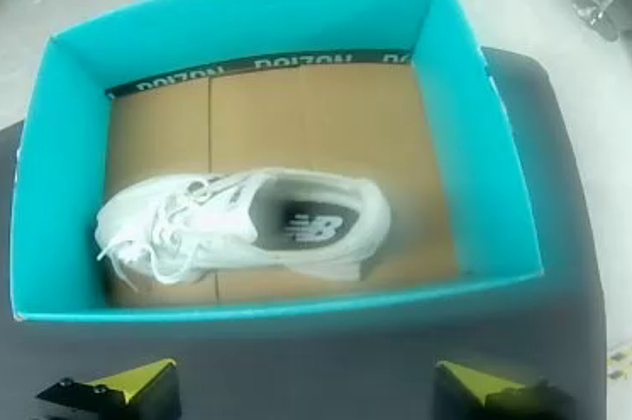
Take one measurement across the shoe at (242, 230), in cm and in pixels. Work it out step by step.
Real span ~ 7.1 cm
Edge pixels: (241, 174), (243, 267)
Apparent span = sqrt((243 - 241)**2 + (267 - 174)**2) = 93 px
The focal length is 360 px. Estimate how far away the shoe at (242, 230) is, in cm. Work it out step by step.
Depth = focal length * real span / apparent span = 360 * 7.1 / 93 = 27.5 cm
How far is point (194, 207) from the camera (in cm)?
27.7
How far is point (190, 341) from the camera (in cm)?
35.8
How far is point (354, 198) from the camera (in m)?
0.279
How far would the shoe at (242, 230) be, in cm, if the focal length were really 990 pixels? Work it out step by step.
Depth = focal length * real span / apparent span = 990 * 7.1 / 93 = 75.6 cm
